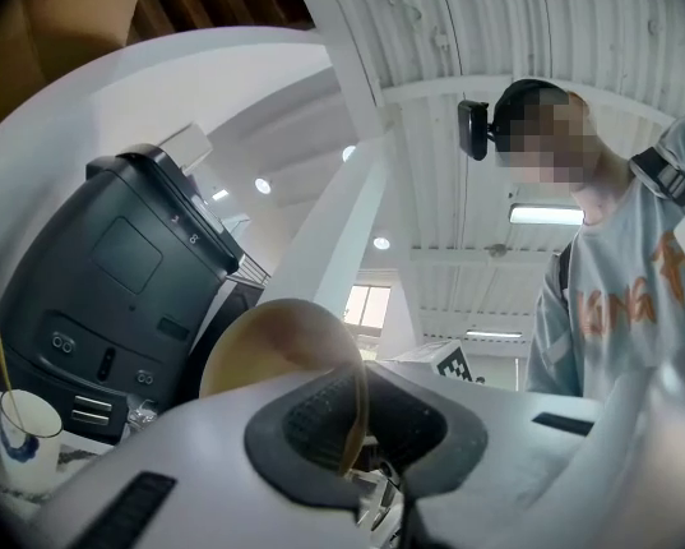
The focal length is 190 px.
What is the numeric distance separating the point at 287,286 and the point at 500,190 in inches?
86.78

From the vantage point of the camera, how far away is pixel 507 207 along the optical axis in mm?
1619

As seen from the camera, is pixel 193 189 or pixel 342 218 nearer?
pixel 193 189

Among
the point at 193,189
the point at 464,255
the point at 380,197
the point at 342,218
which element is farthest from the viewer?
the point at 464,255

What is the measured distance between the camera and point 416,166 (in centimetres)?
173.7

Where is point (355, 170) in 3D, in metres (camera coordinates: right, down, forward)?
(0.070, -0.622, 1.062)

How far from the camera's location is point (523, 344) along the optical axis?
3052 millimetres

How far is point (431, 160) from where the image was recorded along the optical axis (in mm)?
1620

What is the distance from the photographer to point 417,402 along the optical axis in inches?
2.54

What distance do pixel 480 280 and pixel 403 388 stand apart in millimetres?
3143

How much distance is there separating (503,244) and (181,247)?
2.92m

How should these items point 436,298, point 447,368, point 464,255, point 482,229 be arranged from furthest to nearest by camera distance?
point 436,298 > point 464,255 > point 482,229 > point 447,368

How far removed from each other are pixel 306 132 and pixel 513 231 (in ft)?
9.79

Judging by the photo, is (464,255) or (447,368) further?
(464,255)

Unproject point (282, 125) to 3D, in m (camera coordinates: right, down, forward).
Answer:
(-0.898, -2.125, 2.312)

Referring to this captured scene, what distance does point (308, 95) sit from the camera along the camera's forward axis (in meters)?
1.91

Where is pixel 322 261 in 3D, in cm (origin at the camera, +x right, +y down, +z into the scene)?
(-7.2, -4.7, 67.5)

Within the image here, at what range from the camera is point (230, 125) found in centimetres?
247.9

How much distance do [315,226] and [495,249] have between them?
2460mm

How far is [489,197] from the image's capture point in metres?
1.64

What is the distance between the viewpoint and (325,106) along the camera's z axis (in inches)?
75.75

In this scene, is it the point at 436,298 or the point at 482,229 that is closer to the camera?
the point at 482,229

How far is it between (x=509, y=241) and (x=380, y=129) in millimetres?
2040
